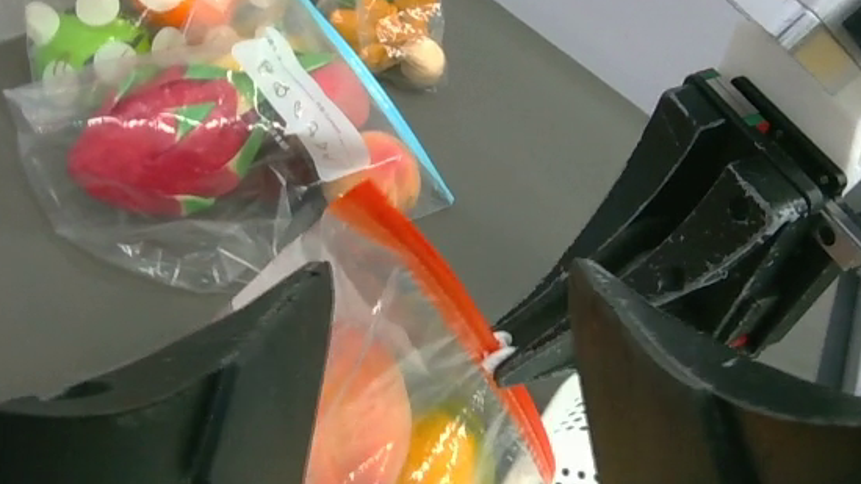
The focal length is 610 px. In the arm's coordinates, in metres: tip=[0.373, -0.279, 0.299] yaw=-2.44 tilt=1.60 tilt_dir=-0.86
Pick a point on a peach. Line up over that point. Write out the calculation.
Peach: pixel (393, 171)
Where the gripper would land: (373, 413)
Offset right in the image ≈ 0.020 m
Offset up in the image ≈ 0.229 m
Image right, in the arm's axes = (cos(yaw), sin(yaw)) = (cos(-2.44), sin(-2.44)) = (-0.764, -0.645)
Image up, in the arm's axes = (-sin(yaw), cos(yaw)) = (0.645, -0.764)
Move = offset right × image right + offset up × image up = 0.020 × (-0.764, -0.645) + 0.229 × (0.645, -0.764) = (0.132, -0.188) m
Target = tip + move = (0.373, -0.279) + (0.132, -0.188) = (0.505, -0.467) m
Length of the move = √(0.132² + (-0.188)²) = 0.230 m
Lined up already (within 0.02 m)? 0.230 ≥ 0.02, so no
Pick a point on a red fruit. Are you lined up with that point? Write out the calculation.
Red fruit: pixel (340, 85)
Where the gripper would land: (373, 413)
Offset right in the image ≈ -0.032 m
Offset up in the image ≈ 0.269 m
Image right, in the arm's axes = (cos(yaw), sin(yaw)) = (cos(-2.44), sin(-2.44)) = (-0.764, -0.645)
Image up, in the arm's axes = (-sin(yaw), cos(yaw)) = (0.645, -0.764)
Move = offset right × image right + offset up × image up = -0.032 × (-0.764, -0.645) + 0.269 × (0.645, -0.764) = (0.198, -0.185) m
Target = tip + move = (0.373, -0.279) + (0.198, -0.185) = (0.571, -0.464) m
Length of the move = √(0.198² + (-0.185)²) = 0.271 m
Lined up (within 0.02 m)? 0.271 ≥ 0.02, so no
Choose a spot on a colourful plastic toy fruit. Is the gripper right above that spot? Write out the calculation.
Colourful plastic toy fruit: pixel (174, 141)
Where the gripper would land: (373, 413)
Offset right in the image ≈ -0.124 m
Offset up in the image ≈ 0.194 m
Image right, in the arm's axes = (cos(yaw), sin(yaw)) = (cos(-2.44), sin(-2.44)) = (-0.764, -0.645)
Image up, in the arm's axes = (-sin(yaw), cos(yaw)) = (0.645, -0.764)
Move = offset right × image right + offset up × image up = -0.124 × (-0.764, -0.645) + 0.194 × (0.645, -0.764) = (0.220, -0.068) m
Target = tip + move = (0.373, -0.279) + (0.220, -0.068) = (0.593, -0.347) m
Length of the move = √(0.220² + (-0.068)²) = 0.230 m
Lined up (within 0.02 m)? 0.230 ≥ 0.02, so no
